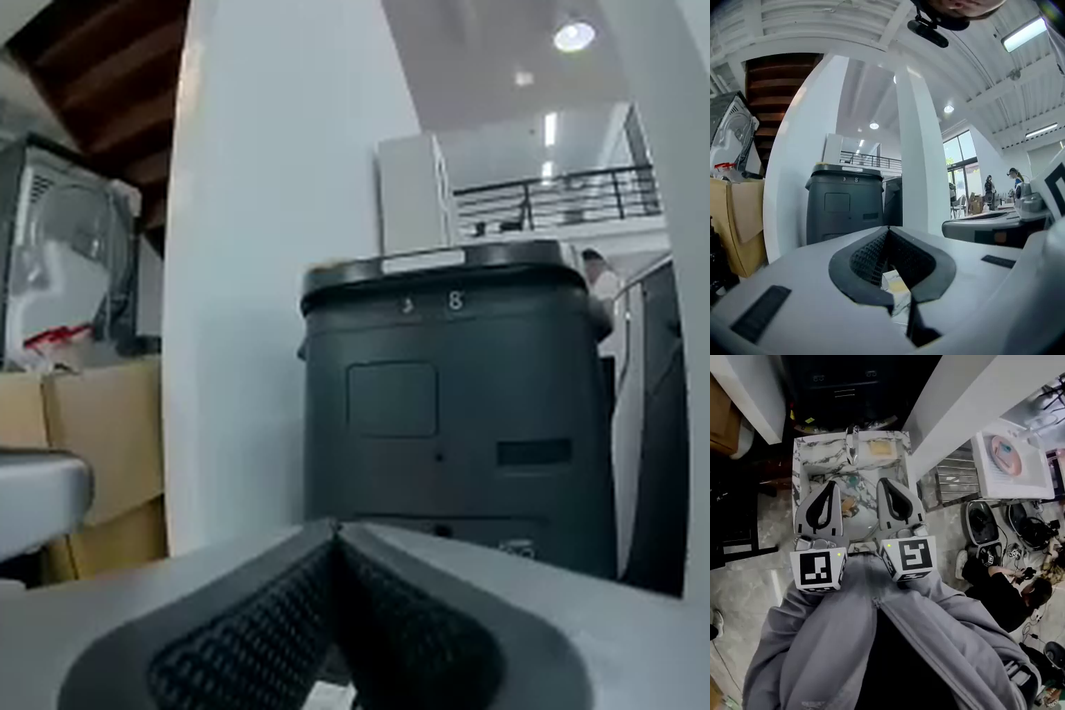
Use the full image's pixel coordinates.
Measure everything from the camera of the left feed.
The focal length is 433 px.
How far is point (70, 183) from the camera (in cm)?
156.6
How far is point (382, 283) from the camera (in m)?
0.76
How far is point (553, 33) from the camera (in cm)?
346.3
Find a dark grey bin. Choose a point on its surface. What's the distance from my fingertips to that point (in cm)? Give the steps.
Where the fingertips would meet: pixel (308, 517), depth ~ 10.7 cm
Dark grey bin: pixel (459, 399), depth ~ 68.7 cm
Forward = object depth - fingertip depth = 68.7 - 10.7 = 58.0 cm
Right of the fingertips ~ 21.0 cm
Down from the fingertips ~ 8.9 cm
Distance = sqrt(forward**2 + right**2 + down**2) = sqrt(58.0**2 + 21.0**2 + 8.9**2) = 62.3 cm
